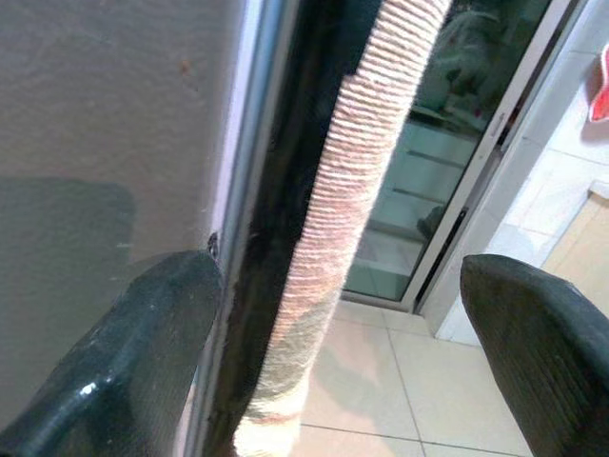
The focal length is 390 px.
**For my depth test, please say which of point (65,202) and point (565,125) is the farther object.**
Point (565,125).

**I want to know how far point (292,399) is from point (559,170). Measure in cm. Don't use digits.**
One hundred twenty-one centimetres.

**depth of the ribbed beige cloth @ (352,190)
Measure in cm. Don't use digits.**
Nine centimetres.

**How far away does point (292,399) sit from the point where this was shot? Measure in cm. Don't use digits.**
Thirteen centimetres.

